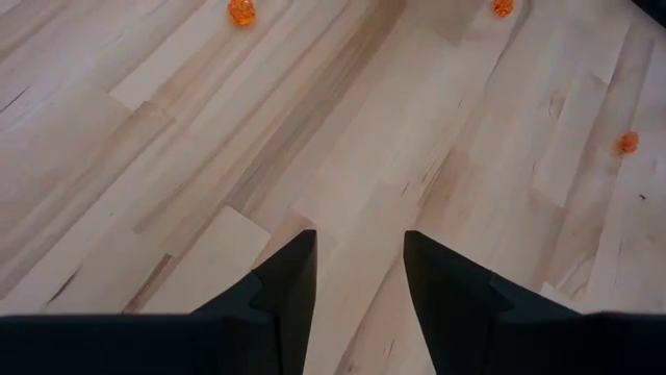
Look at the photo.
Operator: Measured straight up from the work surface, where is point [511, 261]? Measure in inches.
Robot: 0.0 inches
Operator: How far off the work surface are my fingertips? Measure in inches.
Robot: 6.1 inches
